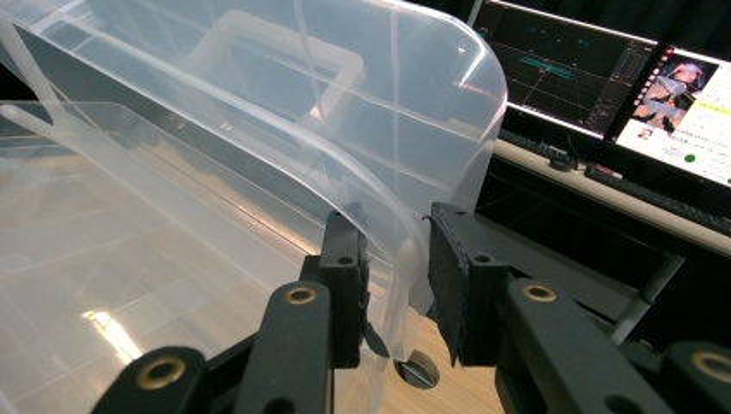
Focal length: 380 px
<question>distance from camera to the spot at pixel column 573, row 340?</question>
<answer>Measured from the camera, the spot at pixel column 573, row 340 is 59mm away.</answer>
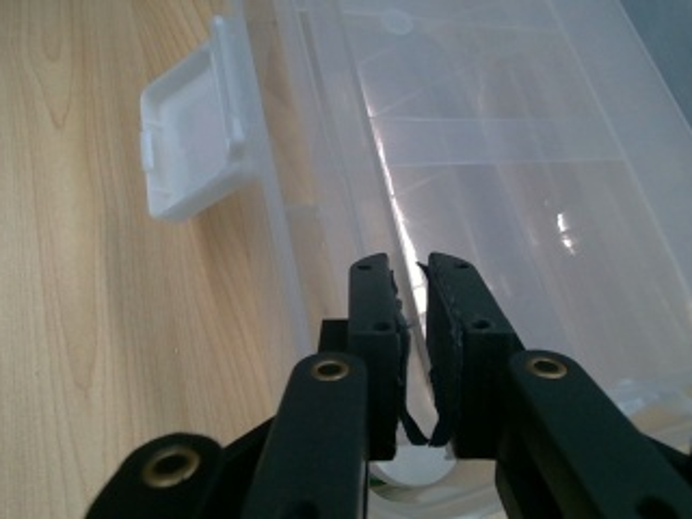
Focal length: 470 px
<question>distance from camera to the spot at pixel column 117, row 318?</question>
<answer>Measured from the camera, the spot at pixel column 117, row 318 is 220mm away.</answer>
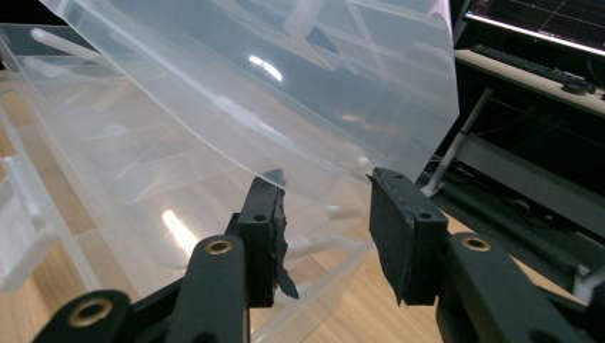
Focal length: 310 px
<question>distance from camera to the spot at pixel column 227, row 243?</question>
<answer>Measured from the camera, the spot at pixel column 227, row 243 is 71mm away.</answer>
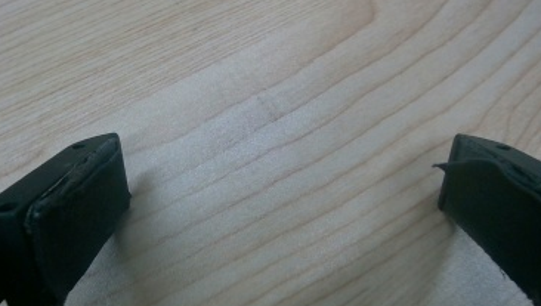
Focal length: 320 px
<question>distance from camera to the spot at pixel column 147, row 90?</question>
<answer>Measured from the camera, the spot at pixel column 147, row 90 is 107mm away.</answer>
